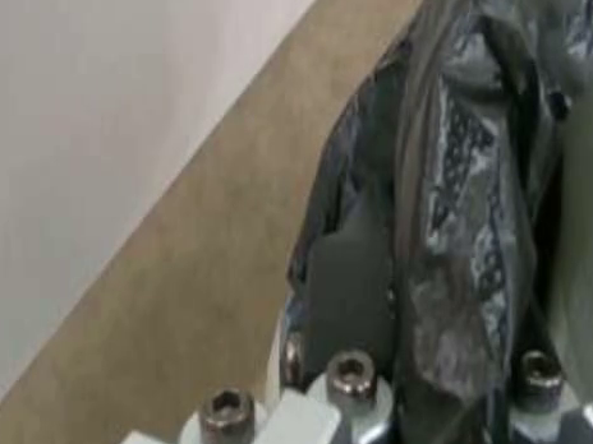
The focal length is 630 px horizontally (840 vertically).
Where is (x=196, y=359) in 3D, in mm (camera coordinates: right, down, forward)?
(-81, 84, 518)

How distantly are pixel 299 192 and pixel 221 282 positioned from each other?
0.094m

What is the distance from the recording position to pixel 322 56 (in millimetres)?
647

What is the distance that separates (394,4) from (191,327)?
0.349 metres

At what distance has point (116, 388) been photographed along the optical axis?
1.628 feet

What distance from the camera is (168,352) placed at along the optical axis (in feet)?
1.690

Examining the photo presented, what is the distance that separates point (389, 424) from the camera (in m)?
0.098

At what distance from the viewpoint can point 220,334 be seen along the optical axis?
0.529m

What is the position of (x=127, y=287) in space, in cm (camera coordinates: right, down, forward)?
(-13.8, 4.1, 52.6)

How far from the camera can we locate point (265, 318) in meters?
0.540

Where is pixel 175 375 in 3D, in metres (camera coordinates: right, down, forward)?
(-0.096, 0.093, 0.511)

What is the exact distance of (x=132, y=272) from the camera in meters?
0.531

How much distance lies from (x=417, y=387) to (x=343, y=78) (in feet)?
1.812

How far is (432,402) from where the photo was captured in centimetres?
9.4

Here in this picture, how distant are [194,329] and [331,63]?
0.836ft

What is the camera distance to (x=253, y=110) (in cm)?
60.4

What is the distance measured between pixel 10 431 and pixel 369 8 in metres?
0.461
